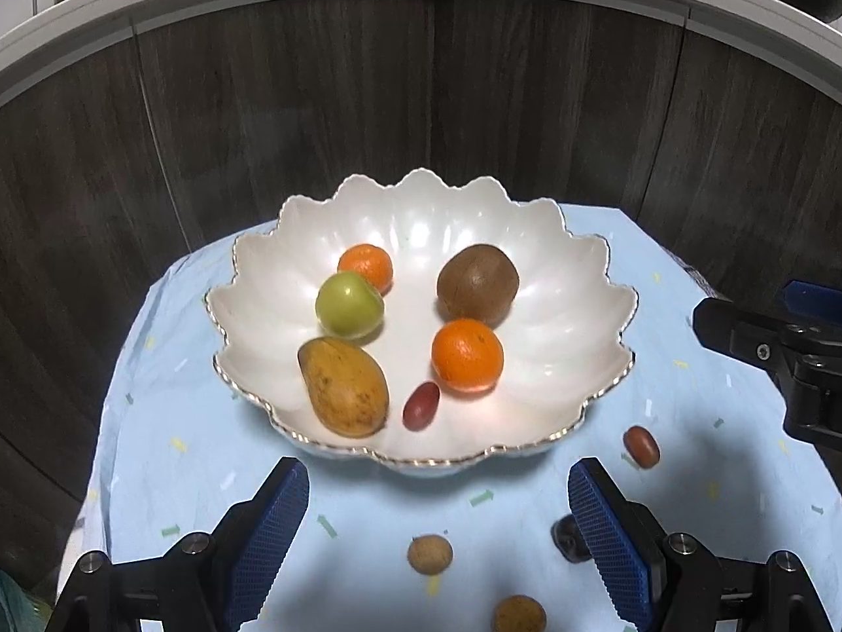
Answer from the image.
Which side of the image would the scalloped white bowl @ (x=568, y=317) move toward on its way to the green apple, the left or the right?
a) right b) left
b)
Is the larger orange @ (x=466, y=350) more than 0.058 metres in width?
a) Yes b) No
b)
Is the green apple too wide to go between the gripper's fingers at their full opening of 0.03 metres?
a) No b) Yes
b)
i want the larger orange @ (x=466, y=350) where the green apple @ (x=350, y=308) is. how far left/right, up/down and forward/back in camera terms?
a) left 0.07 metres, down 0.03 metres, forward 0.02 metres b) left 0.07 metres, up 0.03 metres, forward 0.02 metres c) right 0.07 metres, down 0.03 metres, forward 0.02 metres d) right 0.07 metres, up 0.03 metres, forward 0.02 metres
b)
